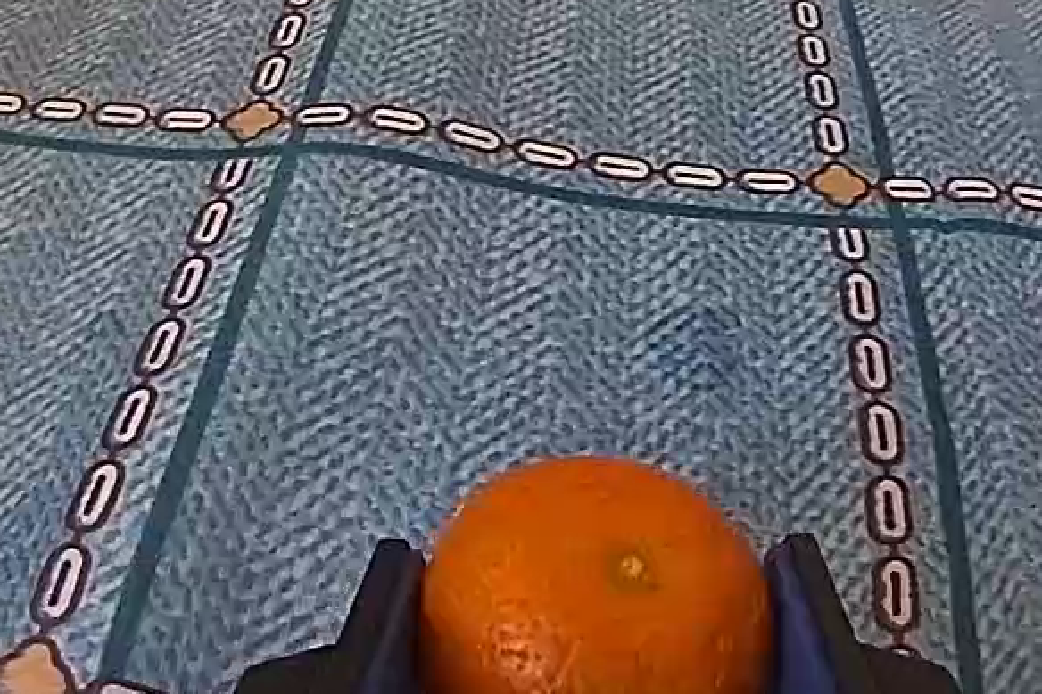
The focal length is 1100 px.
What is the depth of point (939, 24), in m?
0.28
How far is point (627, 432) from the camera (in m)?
0.18
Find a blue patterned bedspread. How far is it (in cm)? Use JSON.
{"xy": [609, 272], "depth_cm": 20.9}
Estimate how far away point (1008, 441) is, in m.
0.19
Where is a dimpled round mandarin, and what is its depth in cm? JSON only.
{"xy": [595, 637], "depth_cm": 10.1}
